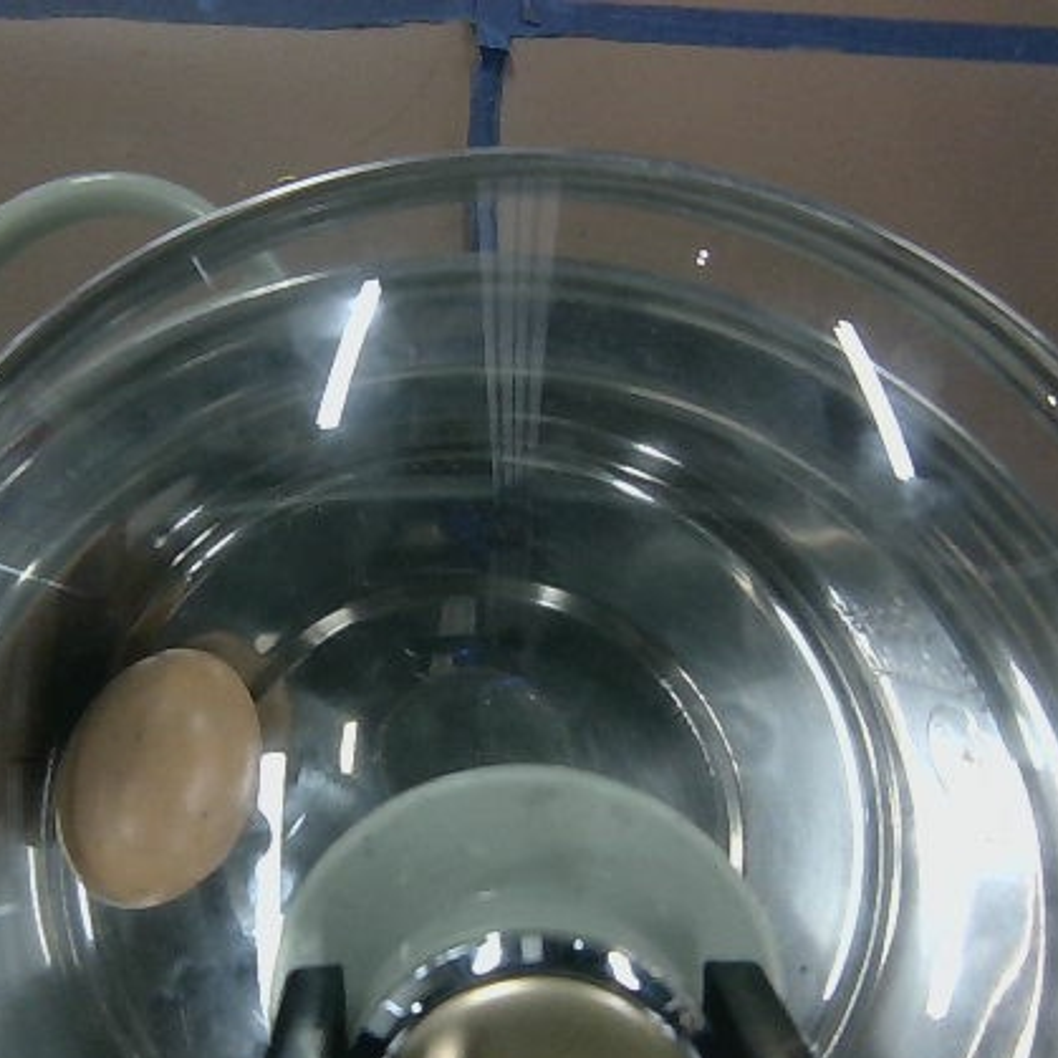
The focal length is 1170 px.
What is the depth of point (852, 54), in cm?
31.6
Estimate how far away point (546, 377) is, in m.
0.22
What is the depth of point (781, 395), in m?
0.21
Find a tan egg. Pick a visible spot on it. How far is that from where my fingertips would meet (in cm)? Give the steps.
Where the fingertips would meet: pixel (523, 1037), depth ~ 16.0 cm
Tan egg: pixel (157, 771), depth ~ 24.5 cm
Forward = object depth - fingertip depth = 24.5 - 16.0 = 8.5 cm
Right of the fingertips ~ -7.1 cm
Down from the fingertips ~ -2.4 cm
Total distance = sqrt(forward**2 + right**2 + down**2) = sqrt(8.5**2 + (-7.1)**2 + (-2.4)**2) = 11.3 cm
